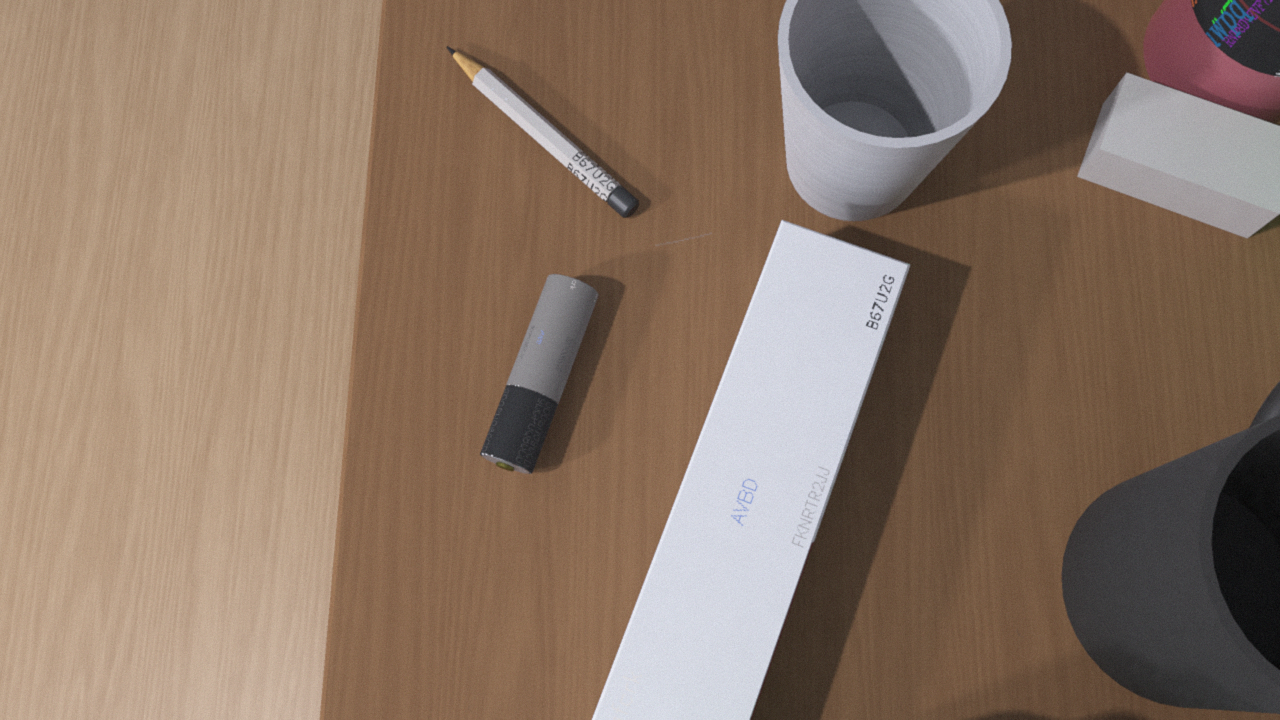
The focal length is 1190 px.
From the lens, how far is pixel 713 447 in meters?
0.36

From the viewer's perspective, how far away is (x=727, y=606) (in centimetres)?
35.1

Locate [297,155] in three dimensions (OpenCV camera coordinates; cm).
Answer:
(-38.4, -22.9, 134.1)

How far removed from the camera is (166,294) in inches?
51.28

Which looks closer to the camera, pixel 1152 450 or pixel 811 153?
pixel 811 153

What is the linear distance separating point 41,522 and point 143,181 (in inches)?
15.22

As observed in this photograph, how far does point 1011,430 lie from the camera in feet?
1.31

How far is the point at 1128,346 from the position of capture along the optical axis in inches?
15.92

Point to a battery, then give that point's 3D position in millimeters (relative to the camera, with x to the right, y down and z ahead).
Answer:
[539,374], at (-33, 5, 388)

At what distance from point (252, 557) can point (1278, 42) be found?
1.09 meters

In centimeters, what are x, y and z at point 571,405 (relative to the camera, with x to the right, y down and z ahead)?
(-2.3, 1.5, 40.4)

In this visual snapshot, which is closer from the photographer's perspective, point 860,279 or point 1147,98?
point 860,279

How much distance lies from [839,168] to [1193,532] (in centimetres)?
14.6

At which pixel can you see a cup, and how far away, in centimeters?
[883,93], 41.7 centimeters

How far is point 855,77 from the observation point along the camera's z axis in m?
0.41

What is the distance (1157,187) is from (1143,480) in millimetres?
113

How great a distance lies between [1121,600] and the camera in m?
0.34

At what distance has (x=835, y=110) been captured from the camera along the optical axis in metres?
0.42
